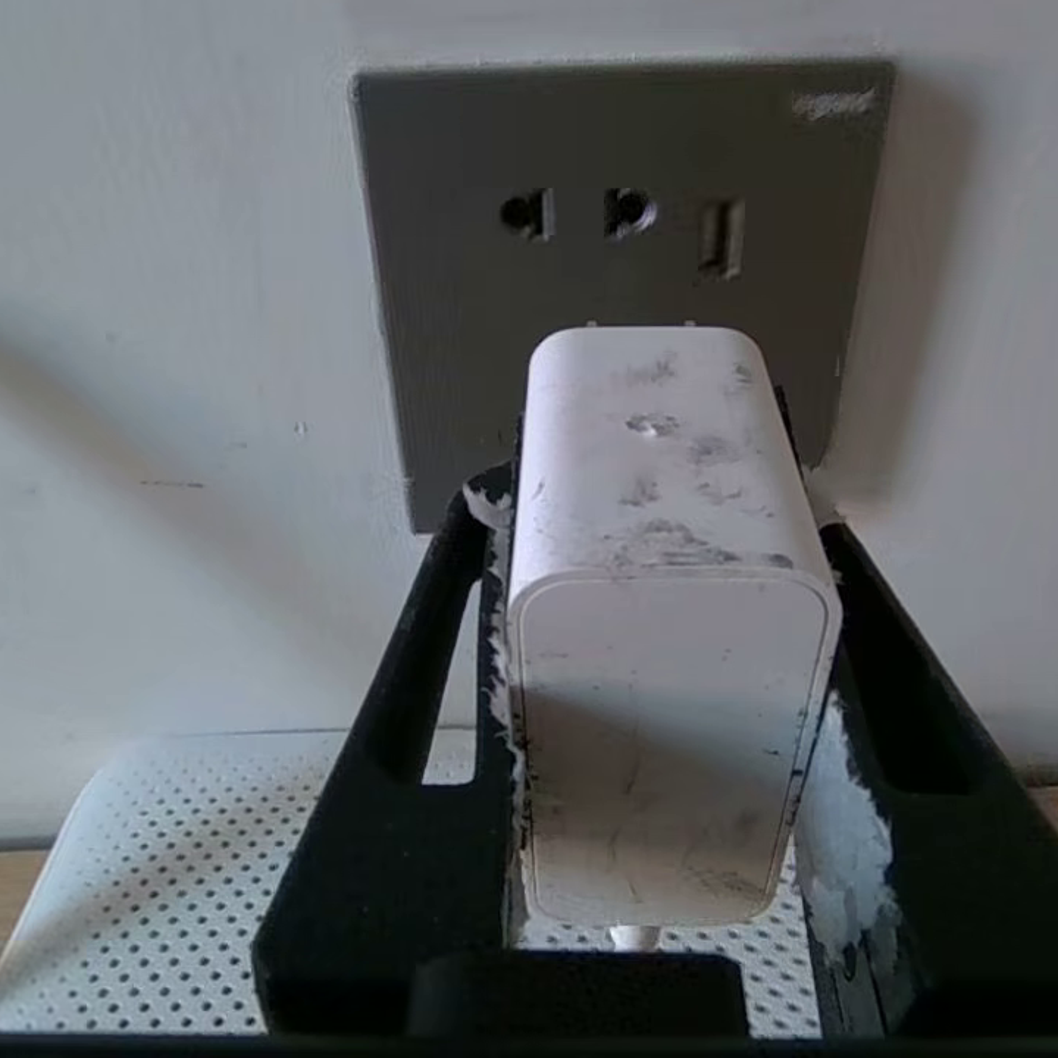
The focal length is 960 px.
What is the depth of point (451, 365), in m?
0.177
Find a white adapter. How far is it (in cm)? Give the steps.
Location: (667, 588)
Opposite edges: (505, 619), (838, 640)
Size in pixels = sqrt((838 - 505)**2 + (640 - 619)**2) = 334 px
Actual size ~ 3.1 cm
Distance from the camera = focal length * actual size / size in pixels = 960 * 3.1 / 334 = 8.9 cm
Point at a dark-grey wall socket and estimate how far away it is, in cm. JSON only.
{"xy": [625, 221], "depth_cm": 16.2}
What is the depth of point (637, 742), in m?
0.096
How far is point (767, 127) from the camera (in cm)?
15.4
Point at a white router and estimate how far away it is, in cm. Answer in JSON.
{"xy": [160, 883], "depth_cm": 21.0}
